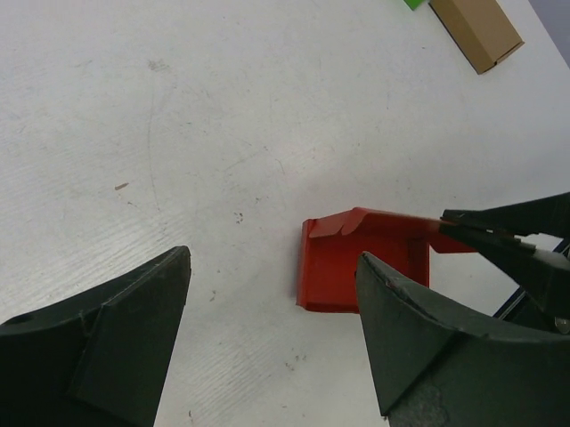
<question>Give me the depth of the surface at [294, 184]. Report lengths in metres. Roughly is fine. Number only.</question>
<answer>0.37</answer>
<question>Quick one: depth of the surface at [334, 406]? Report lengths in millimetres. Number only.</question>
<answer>342</answer>
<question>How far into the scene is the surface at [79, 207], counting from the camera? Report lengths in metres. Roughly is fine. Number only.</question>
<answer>0.30</answer>
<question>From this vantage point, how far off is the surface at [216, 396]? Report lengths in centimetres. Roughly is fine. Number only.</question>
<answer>31</answer>
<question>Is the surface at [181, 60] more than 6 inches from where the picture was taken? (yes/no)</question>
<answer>yes</answer>
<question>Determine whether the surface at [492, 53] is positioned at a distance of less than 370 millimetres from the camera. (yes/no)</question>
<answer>no</answer>
